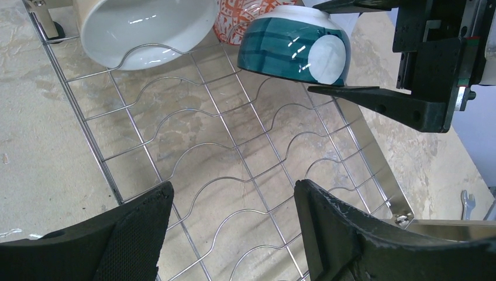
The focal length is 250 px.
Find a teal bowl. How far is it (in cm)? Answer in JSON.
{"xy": [295, 48], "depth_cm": 20.9}
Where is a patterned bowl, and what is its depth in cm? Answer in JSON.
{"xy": [236, 14], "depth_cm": 31.0}
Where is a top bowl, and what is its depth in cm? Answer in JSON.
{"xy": [121, 24], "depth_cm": 22.1}
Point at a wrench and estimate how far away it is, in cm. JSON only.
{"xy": [467, 198], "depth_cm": 48.7}
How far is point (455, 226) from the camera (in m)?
0.29
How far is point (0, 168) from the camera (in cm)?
21.7
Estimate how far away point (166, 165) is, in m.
0.28
